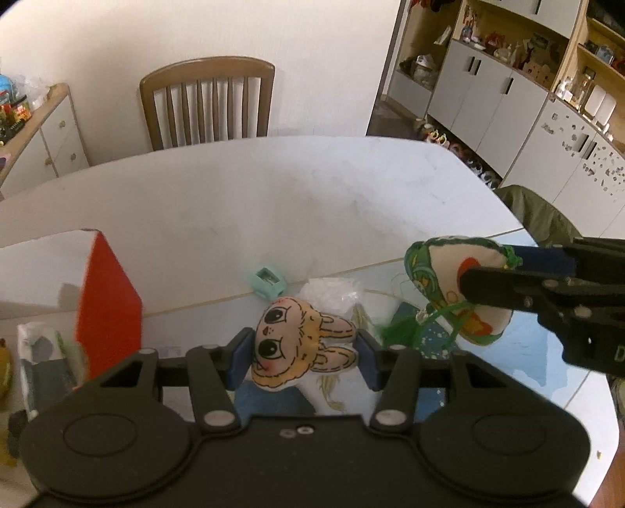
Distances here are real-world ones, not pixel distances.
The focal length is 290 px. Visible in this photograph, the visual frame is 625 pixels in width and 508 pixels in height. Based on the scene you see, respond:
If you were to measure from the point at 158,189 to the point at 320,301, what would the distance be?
281mm

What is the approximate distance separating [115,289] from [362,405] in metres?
0.231

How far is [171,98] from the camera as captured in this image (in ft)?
2.540

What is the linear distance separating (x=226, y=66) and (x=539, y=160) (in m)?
1.900

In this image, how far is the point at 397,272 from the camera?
33.3cm

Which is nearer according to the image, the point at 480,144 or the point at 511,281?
the point at 511,281

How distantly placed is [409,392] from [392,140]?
0.571 metres

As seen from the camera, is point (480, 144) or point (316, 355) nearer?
point (316, 355)

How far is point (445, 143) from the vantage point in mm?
2076

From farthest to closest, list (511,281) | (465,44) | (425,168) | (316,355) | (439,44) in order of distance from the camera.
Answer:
(439,44)
(465,44)
(425,168)
(316,355)
(511,281)

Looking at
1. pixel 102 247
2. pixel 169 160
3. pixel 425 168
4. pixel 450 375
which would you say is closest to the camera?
pixel 450 375

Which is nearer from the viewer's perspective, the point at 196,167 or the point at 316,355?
the point at 316,355

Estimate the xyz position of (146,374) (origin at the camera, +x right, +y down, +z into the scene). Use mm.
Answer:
(-49, 33, 75)

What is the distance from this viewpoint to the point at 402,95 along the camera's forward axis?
2.421 metres

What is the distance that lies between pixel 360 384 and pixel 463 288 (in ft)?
0.502

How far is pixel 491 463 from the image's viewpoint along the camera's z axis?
38mm

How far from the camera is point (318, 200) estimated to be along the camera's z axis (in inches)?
15.28

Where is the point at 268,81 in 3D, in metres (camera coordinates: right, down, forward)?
(-0.126, -0.612, 0.815)

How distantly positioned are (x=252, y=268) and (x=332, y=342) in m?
0.184

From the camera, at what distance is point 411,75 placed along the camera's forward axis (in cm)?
223.5

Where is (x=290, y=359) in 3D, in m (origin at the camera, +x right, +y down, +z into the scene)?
(-0.008, 0.045, 0.135)

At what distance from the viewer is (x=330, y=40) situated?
877 millimetres

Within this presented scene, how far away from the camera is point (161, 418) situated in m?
0.054
